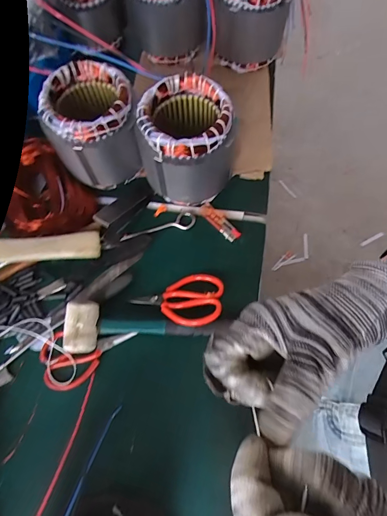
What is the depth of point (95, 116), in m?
0.515
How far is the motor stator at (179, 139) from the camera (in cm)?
56.4
